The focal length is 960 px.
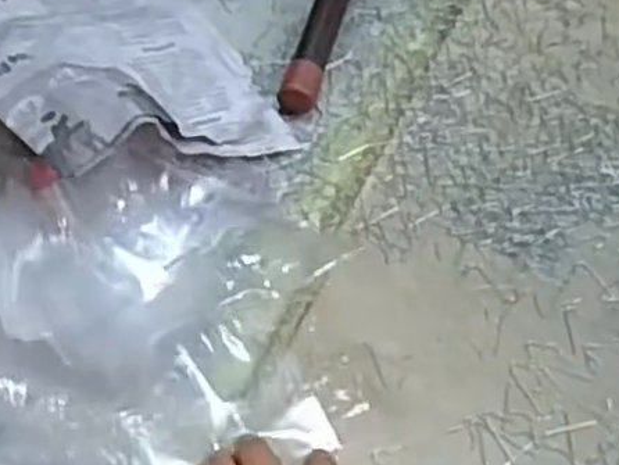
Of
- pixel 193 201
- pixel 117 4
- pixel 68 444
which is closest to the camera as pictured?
pixel 68 444

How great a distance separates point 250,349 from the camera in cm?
51.3

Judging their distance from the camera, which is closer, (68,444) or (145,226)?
(68,444)

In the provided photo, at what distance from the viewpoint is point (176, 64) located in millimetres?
635

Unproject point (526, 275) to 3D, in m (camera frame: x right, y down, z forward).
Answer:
(0.127, 0.025, 0.562)

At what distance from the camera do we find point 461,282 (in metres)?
0.56

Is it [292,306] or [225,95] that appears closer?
[292,306]

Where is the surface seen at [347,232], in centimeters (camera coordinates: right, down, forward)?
(2.3, 0.0, 58.5)

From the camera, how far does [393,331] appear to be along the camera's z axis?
1.752ft

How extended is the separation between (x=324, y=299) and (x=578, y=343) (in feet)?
0.47

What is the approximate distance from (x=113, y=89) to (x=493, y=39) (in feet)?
1.06

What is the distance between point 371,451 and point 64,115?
0.25 m

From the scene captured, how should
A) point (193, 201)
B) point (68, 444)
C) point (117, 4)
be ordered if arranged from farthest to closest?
point (117, 4) → point (193, 201) → point (68, 444)

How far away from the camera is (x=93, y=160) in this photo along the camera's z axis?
0.53 m

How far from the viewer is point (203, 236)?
565 millimetres

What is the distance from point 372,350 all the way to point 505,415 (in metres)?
0.08

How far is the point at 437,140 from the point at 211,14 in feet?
0.71

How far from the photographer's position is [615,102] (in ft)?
2.24

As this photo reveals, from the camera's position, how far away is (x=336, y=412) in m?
0.49

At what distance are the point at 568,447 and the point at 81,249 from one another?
11.12 inches

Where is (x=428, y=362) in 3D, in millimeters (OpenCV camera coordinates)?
(64, 70, 519)

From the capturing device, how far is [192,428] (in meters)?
0.48
